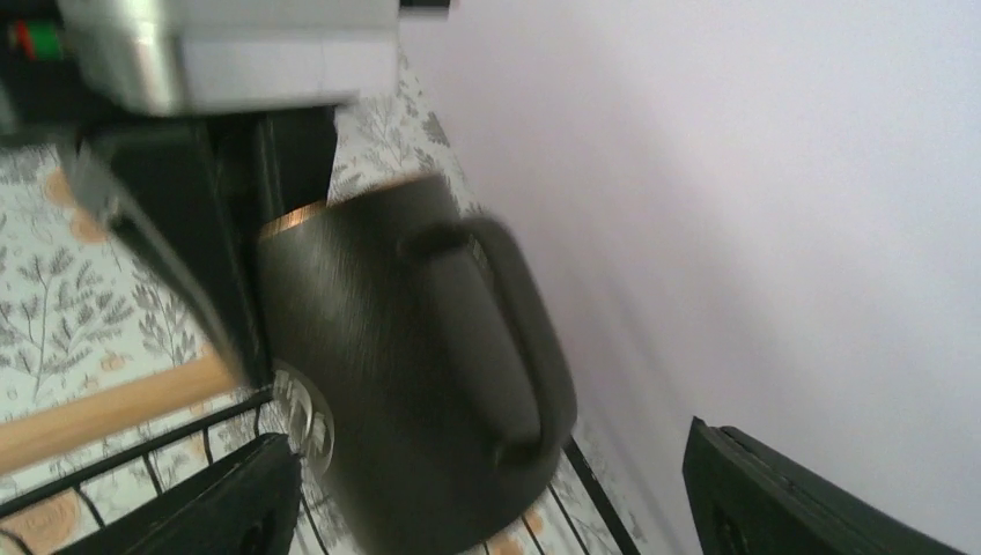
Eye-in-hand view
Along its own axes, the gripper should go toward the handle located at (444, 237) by 18 millimetres to the left and 21 millimetres up.
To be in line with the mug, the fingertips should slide 26 millimetres to the left.
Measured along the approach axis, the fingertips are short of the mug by 48 millimetres.
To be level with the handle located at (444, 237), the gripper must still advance 65 millimetres.
